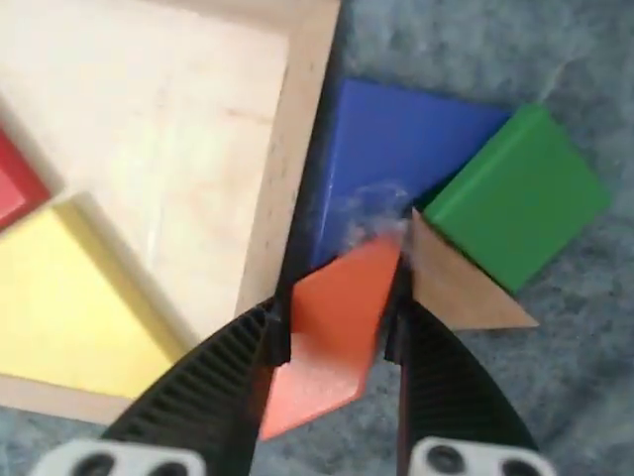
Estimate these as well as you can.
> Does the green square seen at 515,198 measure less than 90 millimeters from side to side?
yes
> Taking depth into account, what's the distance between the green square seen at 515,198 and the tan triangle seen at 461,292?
approximately 28 millimeters
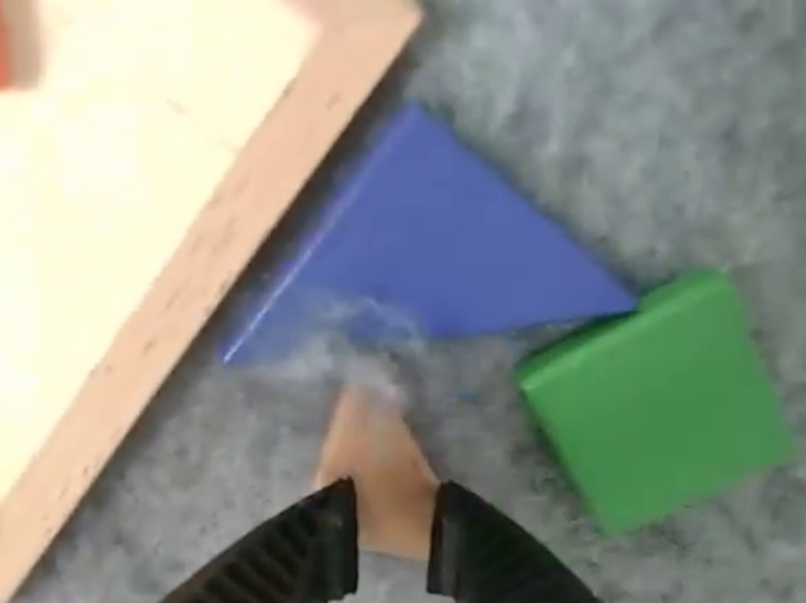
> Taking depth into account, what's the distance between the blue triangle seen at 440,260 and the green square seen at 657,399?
approximately 39 millimeters
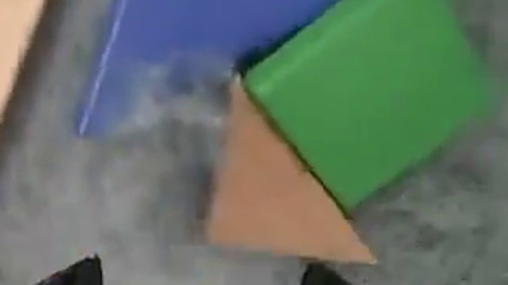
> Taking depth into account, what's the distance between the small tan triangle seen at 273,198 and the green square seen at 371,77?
approximately 29 millimeters
